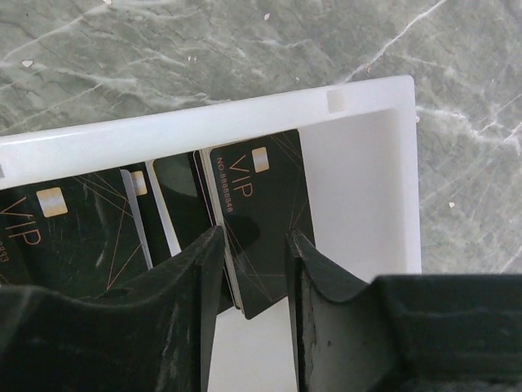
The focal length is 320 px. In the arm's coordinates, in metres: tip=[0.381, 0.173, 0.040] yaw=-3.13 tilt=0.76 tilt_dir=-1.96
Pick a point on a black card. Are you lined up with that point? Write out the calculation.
Black card: pixel (259, 179)
Going straight down, the gripper lands at: (257, 227)
Error right in the image ≈ 0.000 m
Error up in the image ≈ 0.024 m
Image right, in the arm's axes = (cos(yaw), sin(yaw)) = (cos(-3.13), sin(-3.13)) = (-1.000, -0.012)
Image up, in the arm's axes = (-sin(yaw), cos(yaw)) = (0.012, -1.000)
Move = error right * image right + error up * image up = 0.000 * (-1.000, -0.012) + 0.024 * (0.012, -1.000) = (0.000, -0.024) m
New position = tip + move = (0.381, 0.173) + (0.000, -0.024) = (0.381, 0.149) m
Distance to move = sqrt(0.000^2 + (-0.024)^2) = 0.024 m
Lined up (within 0.02 m)? 0.024 >= 0.02, so no
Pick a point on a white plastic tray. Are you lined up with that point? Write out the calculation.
White plastic tray: pixel (250, 363)
Going straight down, the gripper lands at: (257, 227)
Error right in the image ≈ 0.006 m, after correcting for the viewing angle (in raw pixels, the point is left of the landing spot)
Error up in the image ≈ -0.099 m
Image right, in the arm's axes = (cos(yaw), sin(yaw)) = (cos(-3.13), sin(-3.13)) = (-1.000, -0.012)
Image up, in the arm's axes = (-sin(yaw), cos(yaw)) = (0.012, -1.000)
Move = error right * image right + error up * image up = 0.006 * (-1.000, -0.012) + (-0.099) * (0.012, -1.000) = (-0.007, 0.099) m
New position = tip + move = (0.381, 0.173) + (-0.007, 0.099) = (0.374, 0.272) m
Distance to move = sqrt((-0.007)^2 + 0.099^2) = 0.099 m
Lined up (within 0.02 m)? 0.099 >= 0.02, so no
